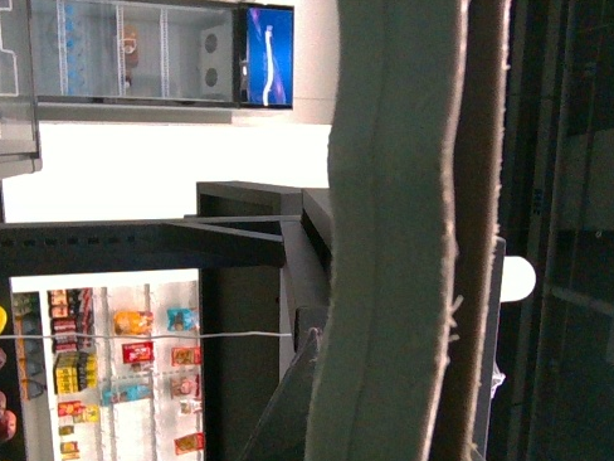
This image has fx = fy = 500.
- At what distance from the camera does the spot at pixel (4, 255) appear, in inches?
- about 24 in
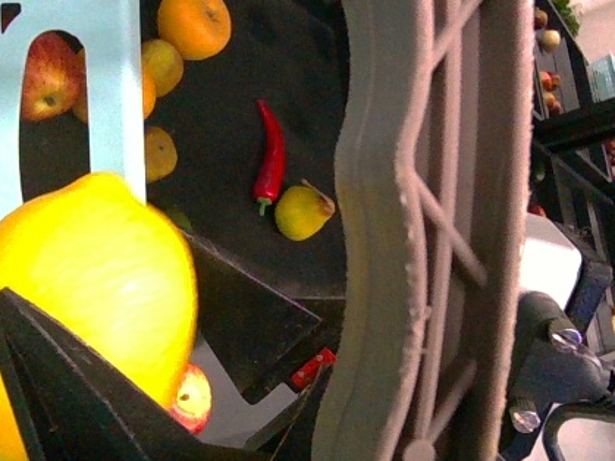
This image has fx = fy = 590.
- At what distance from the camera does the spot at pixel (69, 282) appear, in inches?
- about 5 in
